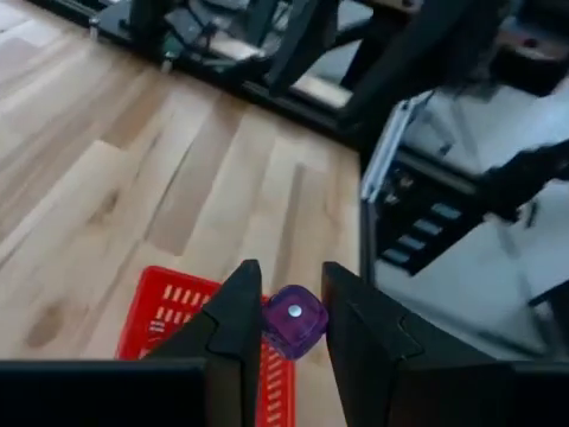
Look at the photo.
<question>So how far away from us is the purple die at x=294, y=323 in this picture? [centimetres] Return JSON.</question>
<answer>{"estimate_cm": 9.2}</answer>
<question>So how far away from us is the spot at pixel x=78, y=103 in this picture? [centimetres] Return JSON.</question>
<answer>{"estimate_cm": 41.9}</answer>
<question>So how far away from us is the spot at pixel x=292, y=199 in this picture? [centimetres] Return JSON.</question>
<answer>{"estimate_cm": 46.8}</answer>
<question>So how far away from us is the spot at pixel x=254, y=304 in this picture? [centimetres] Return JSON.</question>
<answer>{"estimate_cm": 8.2}</answer>
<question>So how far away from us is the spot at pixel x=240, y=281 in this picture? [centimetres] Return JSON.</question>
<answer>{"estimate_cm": 9.0}</answer>
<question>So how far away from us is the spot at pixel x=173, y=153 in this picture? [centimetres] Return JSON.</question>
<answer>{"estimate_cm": 43.1}</answer>
